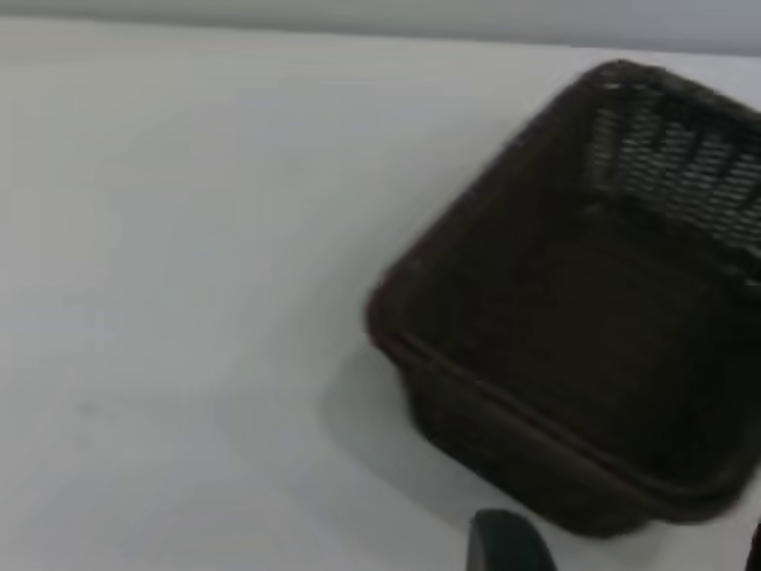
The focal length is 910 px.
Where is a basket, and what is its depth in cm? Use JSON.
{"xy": [509, 418], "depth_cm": 41.8}
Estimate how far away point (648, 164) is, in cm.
56.6
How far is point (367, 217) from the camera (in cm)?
60.7
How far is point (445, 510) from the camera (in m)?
0.493
